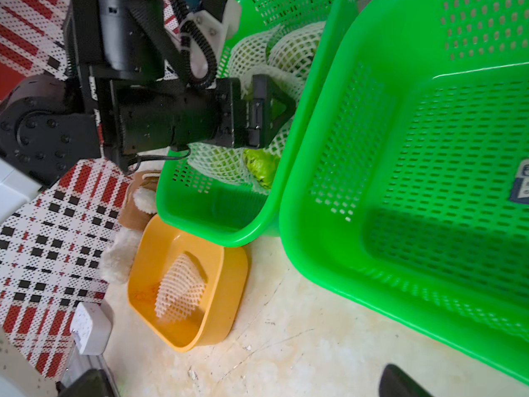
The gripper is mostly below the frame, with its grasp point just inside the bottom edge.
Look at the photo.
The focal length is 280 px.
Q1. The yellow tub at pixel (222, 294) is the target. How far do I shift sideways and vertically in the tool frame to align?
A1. 1 inch left, then 6 inches down

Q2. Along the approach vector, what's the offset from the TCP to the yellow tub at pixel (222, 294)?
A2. 9 inches

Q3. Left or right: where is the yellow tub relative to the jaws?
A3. left

